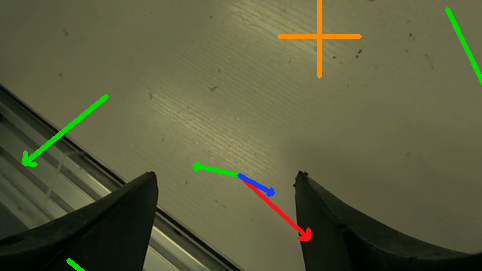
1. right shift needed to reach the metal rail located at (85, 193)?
No
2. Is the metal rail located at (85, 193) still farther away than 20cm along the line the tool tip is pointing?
No
